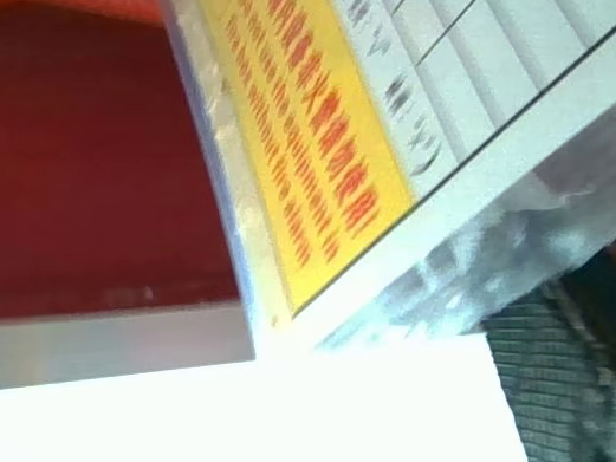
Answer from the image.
Measured from the camera, the spot at column 391, row 66 is 13.4cm away.
Measured from the camera, the spot at column 117, row 108 is 27.9cm away.
Comparing the spot at column 124, row 119 with the spot at column 557, row 112, the nearer to the camera is the spot at column 557, row 112.
The distance separating the spot at column 232, row 337 and the spot at column 557, row 112 is roughly 16.2cm.
The distance of the spot at column 117, row 108 from the spot at column 124, row 119 is about 0.5cm.
